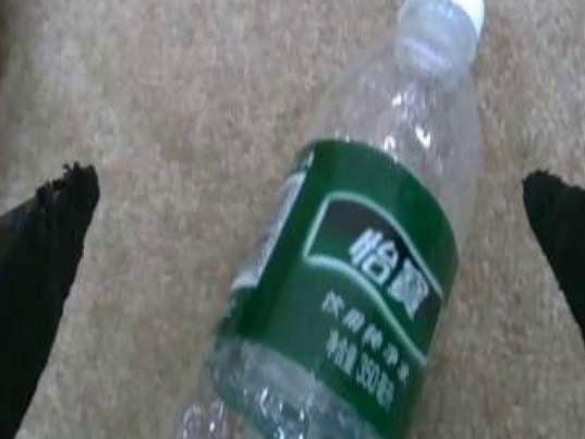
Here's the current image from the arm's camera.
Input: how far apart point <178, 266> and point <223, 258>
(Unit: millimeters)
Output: 19 mm
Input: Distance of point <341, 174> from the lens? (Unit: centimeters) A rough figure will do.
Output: 15 cm
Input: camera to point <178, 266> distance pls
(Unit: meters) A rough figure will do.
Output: 0.22 m
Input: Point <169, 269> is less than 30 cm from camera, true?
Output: yes
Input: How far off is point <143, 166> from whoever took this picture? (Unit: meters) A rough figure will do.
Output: 0.24 m
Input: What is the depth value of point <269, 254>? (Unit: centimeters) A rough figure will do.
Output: 15 cm
